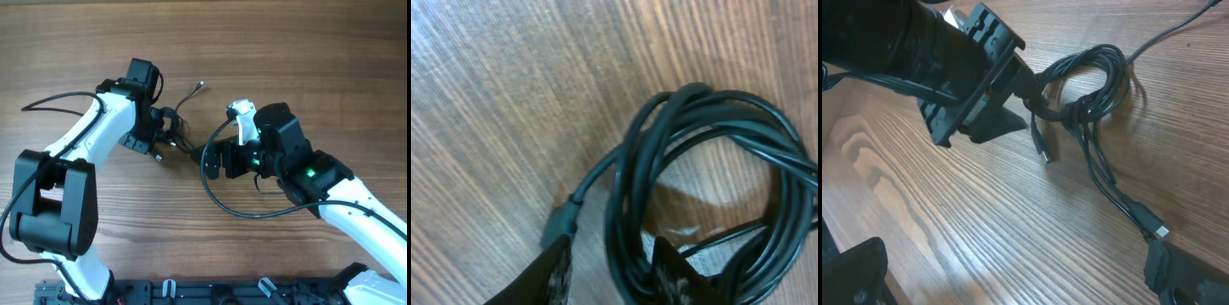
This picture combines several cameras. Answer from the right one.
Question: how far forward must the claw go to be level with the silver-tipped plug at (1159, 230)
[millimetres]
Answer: 101 millimetres more.

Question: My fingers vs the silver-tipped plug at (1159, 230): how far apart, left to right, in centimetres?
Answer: Approximately 11.0 centimetres to the right.

